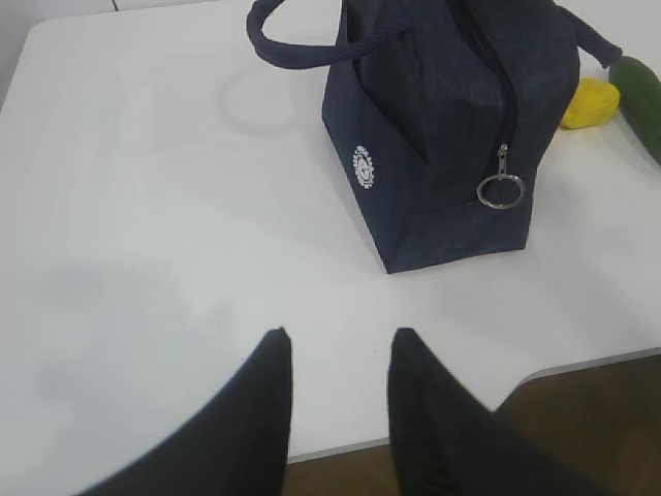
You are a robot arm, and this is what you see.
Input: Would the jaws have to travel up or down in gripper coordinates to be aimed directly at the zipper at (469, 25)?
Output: up
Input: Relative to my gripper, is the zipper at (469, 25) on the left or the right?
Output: right
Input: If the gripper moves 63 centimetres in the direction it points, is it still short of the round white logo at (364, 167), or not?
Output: no
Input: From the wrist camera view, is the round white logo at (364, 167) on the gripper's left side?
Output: no
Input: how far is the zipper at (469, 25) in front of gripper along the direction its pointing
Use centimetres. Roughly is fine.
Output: 25 centimetres
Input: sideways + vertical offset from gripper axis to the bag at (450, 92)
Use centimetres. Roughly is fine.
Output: 6 centimetres right and 4 centimetres up
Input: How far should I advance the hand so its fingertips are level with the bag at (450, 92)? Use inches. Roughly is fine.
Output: 8 inches
